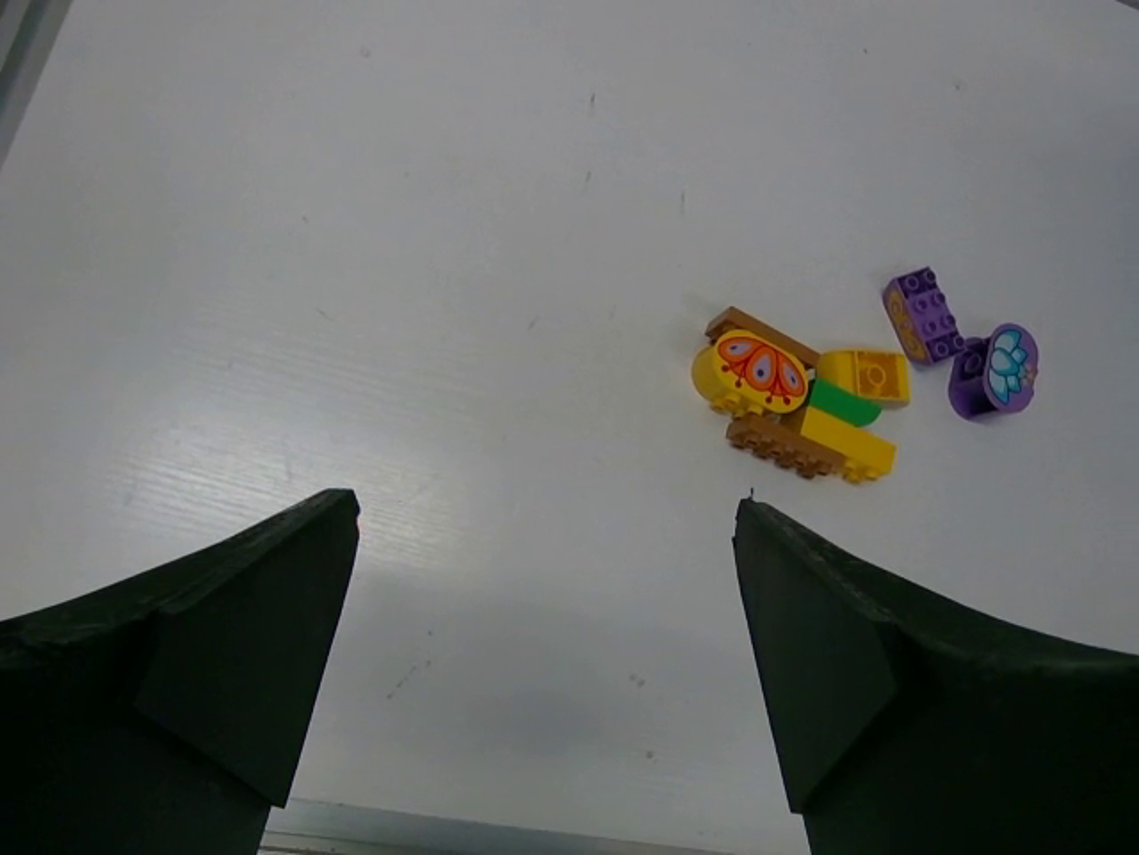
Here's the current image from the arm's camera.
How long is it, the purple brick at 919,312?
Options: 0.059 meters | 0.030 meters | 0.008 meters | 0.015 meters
0.059 meters
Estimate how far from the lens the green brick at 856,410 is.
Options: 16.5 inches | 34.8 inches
16.5 inches
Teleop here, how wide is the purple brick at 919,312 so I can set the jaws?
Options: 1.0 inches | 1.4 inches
1.4 inches
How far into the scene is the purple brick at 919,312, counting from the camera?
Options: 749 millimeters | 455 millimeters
455 millimeters
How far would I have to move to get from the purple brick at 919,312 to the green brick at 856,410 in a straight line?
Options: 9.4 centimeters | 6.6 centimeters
9.4 centimeters
